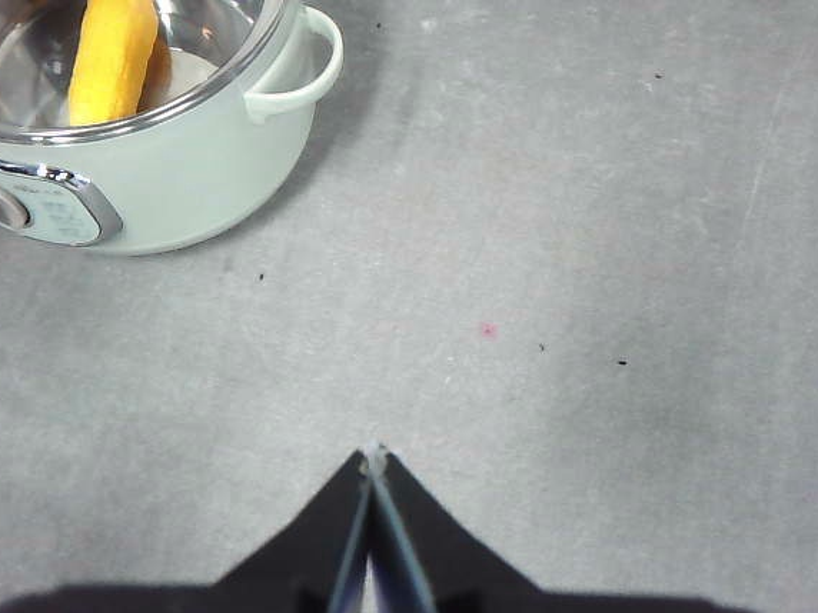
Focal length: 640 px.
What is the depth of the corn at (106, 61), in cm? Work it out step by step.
True size: about 4.4 cm
Endpoints: (76, 56), (148, 69)
Apparent size = sqrt((148 - 76)^2 + (69 - 56)^2) = 73 px
Distance = focal length * true size / apparent size = 640 * 4.4 / 73 = 38.6 cm
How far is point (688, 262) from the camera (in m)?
0.46
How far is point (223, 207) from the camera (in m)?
0.41
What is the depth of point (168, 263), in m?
0.45
